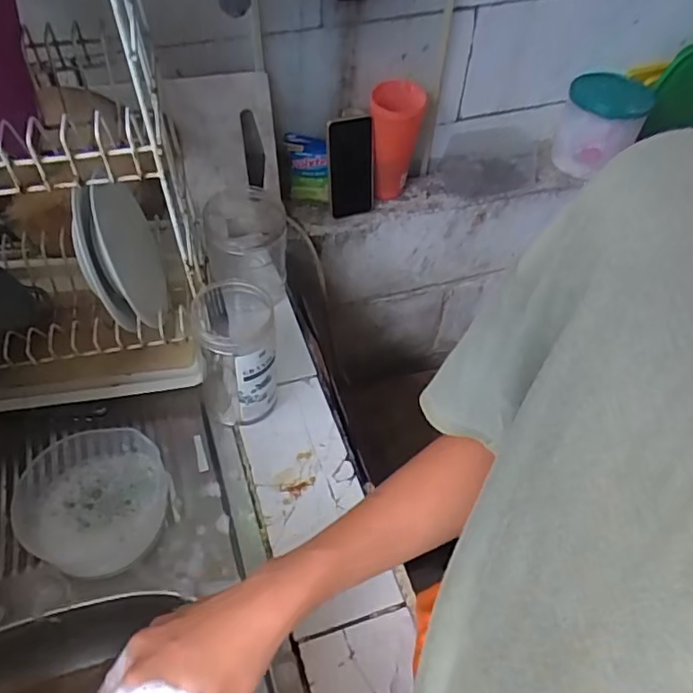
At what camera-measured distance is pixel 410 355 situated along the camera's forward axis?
1331mm

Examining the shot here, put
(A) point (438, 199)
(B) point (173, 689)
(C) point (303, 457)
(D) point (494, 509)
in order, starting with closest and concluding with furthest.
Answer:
1. (D) point (494, 509)
2. (B) point (173, 689)
3. (C) point (303, 457)
4. (A) point (438, 199)

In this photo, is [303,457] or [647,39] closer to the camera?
[303,457]

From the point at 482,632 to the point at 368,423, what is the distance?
2.751 feet

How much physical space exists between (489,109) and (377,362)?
1.838 ft

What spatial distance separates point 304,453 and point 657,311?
0.537 meters

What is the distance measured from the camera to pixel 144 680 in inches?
13.39

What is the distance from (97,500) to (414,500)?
0.400 m

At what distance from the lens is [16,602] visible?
0.585 meters

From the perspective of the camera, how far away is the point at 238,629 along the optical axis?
35.8cm

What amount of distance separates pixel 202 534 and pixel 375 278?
2.094 feet

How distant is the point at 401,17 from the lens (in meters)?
0.878

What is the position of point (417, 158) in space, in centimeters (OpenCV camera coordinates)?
(13.2, -35.2, 106.7)

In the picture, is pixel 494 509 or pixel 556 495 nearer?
pixel 556 495

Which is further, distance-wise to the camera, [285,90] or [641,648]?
[285,90]

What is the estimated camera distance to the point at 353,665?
55.7 centimetres

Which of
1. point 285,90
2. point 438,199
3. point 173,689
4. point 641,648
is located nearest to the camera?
point 641,648

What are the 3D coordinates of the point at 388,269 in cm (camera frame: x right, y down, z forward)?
(8.1, -15.0, 111.6)

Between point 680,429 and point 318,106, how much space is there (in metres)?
0.944

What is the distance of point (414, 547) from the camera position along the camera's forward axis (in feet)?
1.309

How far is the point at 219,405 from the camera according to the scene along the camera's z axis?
0.722m

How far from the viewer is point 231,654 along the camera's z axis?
0.351 m

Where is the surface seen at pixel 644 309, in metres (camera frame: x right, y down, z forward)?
(0.103, -0.013, 0.202)
